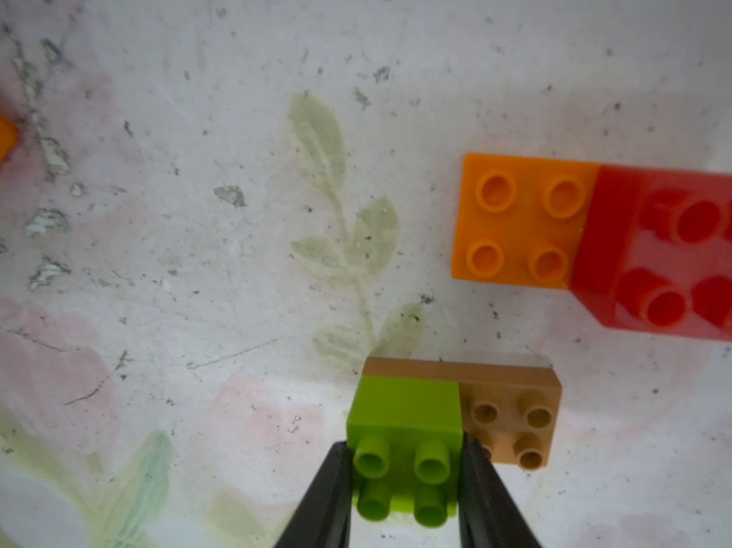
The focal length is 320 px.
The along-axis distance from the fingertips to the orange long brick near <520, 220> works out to 1.6 cm.
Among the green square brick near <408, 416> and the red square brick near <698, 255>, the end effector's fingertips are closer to the green square brick.
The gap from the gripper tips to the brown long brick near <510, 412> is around 3.7 cm.
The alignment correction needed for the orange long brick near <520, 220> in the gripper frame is 3.0 cm right and 6.4 cm up.
